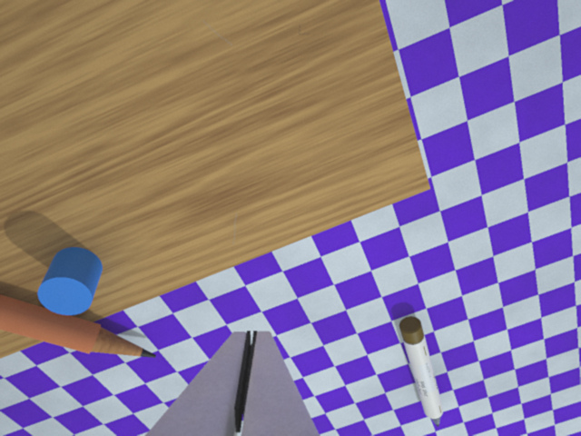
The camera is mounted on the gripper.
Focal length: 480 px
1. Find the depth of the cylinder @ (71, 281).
23.7 centimeters
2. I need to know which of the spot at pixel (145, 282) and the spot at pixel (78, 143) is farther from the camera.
the spot at pixel (145, 282)
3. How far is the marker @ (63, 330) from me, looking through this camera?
26.8 centimeters
